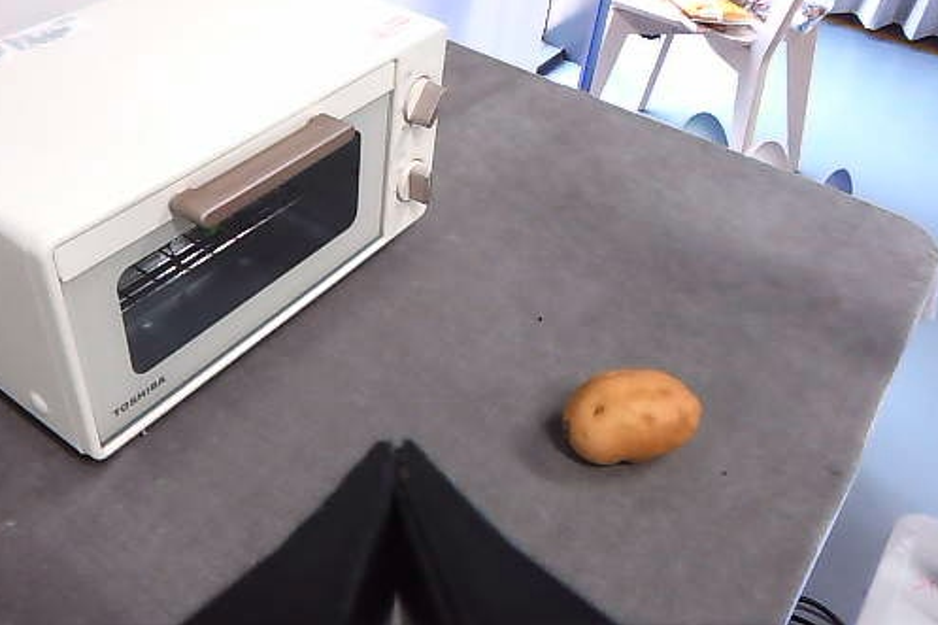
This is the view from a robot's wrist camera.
How far off are the gripper fingertips from the oven?

38.4 centimeters

